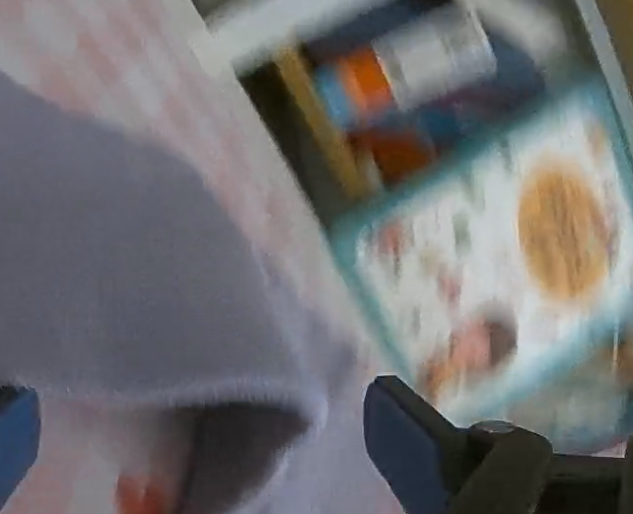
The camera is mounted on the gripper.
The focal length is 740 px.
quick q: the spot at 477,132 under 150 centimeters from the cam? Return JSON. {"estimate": true}
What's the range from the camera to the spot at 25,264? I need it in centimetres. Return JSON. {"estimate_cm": 17.4}
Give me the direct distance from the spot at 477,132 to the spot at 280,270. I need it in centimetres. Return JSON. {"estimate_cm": 28.3}
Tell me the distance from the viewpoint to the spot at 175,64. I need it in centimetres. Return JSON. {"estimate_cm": 41.1}
